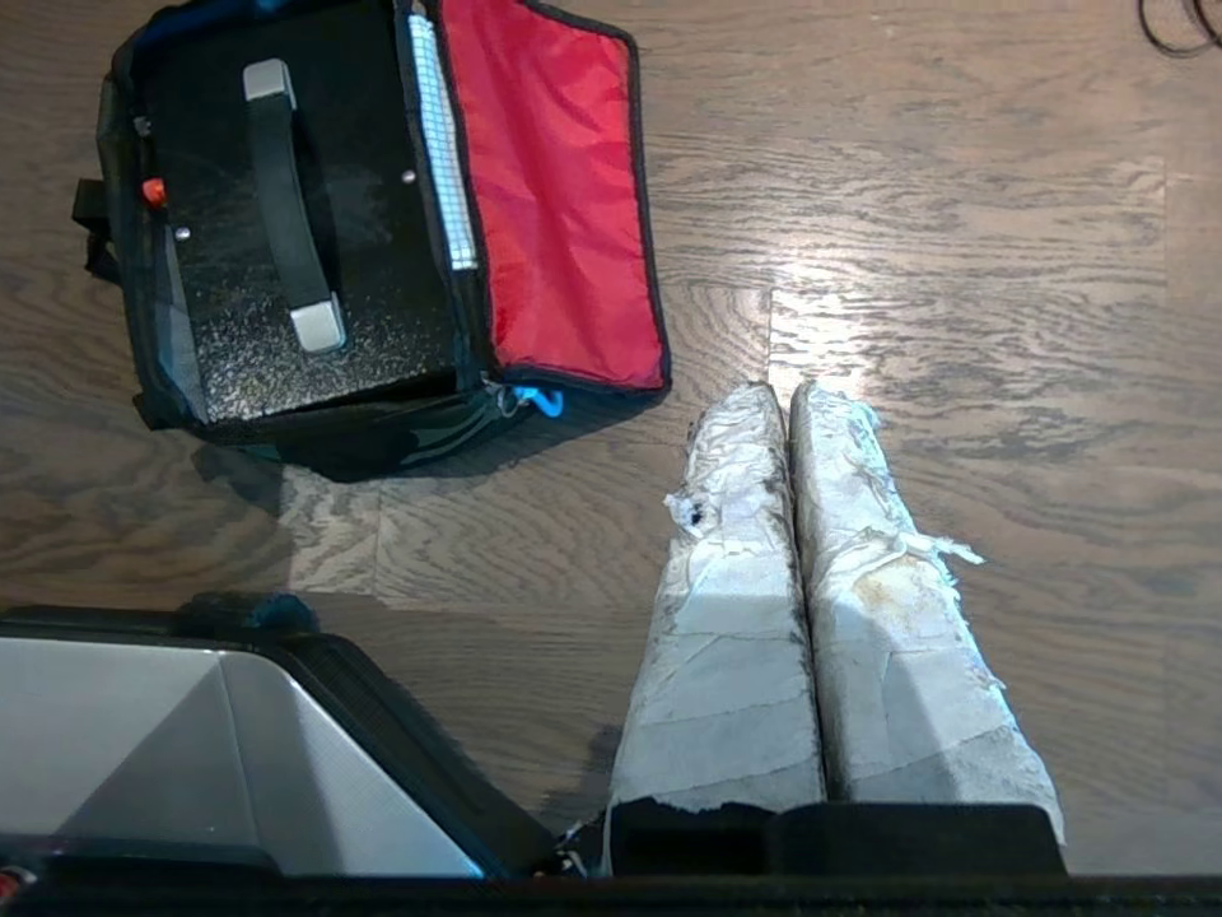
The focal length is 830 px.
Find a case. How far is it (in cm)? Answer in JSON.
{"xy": [276, 241], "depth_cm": 47.6}
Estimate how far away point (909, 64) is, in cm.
64.4
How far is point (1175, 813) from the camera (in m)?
0.589
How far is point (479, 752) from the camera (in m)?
0.591
